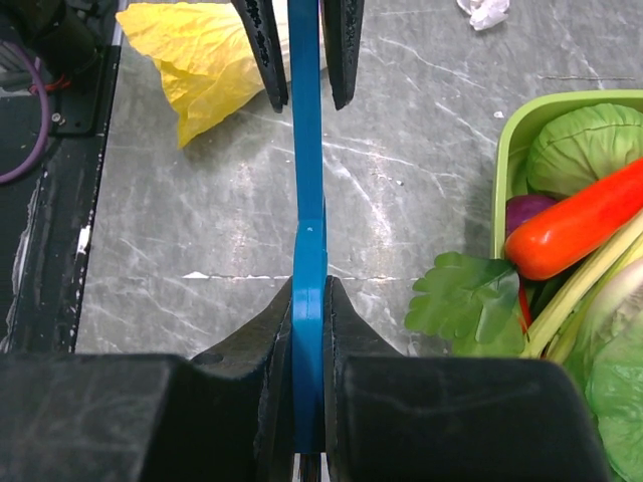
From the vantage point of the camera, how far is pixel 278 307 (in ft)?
0.364

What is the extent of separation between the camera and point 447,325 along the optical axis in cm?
30.9

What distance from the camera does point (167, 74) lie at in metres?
0.346

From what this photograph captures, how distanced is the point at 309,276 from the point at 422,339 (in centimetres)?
29.7

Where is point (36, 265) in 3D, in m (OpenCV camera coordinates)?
(-0.301, 0.027, 0.402)

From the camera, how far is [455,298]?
0.307 meters

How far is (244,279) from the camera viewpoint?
15.54 inches

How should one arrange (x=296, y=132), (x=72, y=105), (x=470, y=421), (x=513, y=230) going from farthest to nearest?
(x=72, y=105), (x=513, y=230), (x=296, y=132), (x=470, y=421)

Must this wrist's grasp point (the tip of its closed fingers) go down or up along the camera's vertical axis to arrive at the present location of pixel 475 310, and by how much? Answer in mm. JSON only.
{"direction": "down", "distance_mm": 36}

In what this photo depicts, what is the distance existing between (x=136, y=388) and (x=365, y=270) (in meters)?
0.364

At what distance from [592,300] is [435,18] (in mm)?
350

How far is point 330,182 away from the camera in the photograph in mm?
415

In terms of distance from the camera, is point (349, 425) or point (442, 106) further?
point (442, 106)

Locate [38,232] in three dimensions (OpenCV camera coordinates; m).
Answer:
(-0.305, -0.007, 0.410)

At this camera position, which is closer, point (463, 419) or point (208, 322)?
point (463, 419)

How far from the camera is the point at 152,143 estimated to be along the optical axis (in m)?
0.433

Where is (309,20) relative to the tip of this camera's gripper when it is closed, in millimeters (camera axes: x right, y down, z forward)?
(0, -74, -49)

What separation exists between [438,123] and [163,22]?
0.285m

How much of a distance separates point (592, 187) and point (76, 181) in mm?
491

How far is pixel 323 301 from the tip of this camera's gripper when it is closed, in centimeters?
4.6

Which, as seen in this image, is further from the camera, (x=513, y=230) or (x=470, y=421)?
(x=513, y=230)

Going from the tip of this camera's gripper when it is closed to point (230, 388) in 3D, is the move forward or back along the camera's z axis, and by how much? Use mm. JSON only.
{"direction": "back", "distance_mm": 108}

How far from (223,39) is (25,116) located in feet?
0.859

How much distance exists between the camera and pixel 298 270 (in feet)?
0.357

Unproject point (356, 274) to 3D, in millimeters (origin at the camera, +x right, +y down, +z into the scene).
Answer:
(27, 35, 392)

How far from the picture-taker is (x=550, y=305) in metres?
0.315

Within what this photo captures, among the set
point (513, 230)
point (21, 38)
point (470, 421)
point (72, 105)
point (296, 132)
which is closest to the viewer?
point (470, 421)
